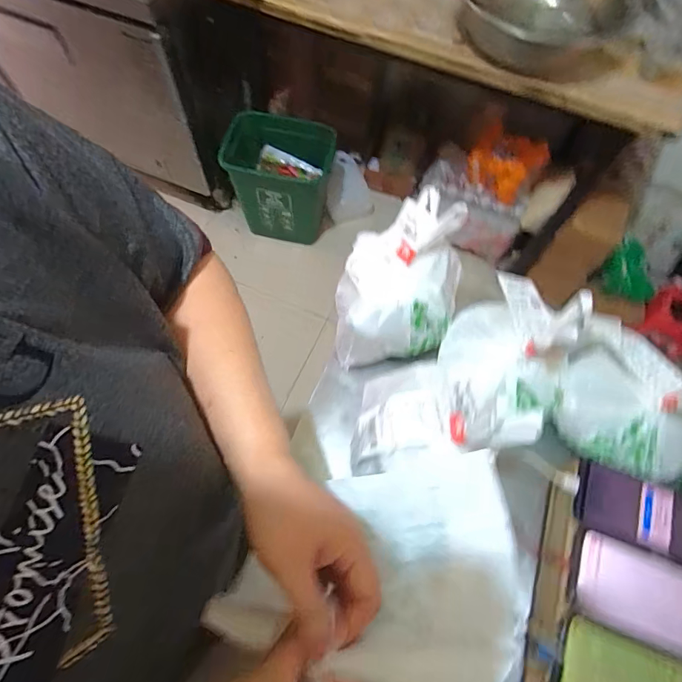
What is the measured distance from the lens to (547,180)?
4.141 ft

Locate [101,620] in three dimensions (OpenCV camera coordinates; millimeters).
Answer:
(-123, 143, 221)

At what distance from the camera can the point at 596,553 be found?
44.9 centimetres

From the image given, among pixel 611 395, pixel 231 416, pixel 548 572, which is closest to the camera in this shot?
pixel 231 416

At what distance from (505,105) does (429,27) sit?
1.300ft

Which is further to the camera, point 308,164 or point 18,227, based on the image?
point 308,164

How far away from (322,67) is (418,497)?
5.355 feet

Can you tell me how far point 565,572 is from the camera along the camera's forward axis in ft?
1.457

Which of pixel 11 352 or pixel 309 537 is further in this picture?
pixel 309 537

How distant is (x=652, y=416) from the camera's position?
519 mm

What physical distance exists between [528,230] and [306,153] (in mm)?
784

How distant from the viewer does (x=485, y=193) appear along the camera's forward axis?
139.2 cm

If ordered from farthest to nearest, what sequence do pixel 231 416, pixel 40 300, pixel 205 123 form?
pixel 205 123 > pixel 231 416 > pixel 40 300

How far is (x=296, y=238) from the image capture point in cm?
161.6

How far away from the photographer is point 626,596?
0.431 m

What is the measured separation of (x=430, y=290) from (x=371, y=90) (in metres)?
1.319

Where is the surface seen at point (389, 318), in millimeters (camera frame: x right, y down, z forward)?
(61, -29, 535)

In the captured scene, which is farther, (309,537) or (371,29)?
(371,29)

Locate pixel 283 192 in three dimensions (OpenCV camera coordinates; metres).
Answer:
(-0.186, -0.483, 1.366)

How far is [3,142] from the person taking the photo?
0.650 feet

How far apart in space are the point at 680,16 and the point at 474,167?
58.3cm

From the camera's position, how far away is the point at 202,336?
0.341m

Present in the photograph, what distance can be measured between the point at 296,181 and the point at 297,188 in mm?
21
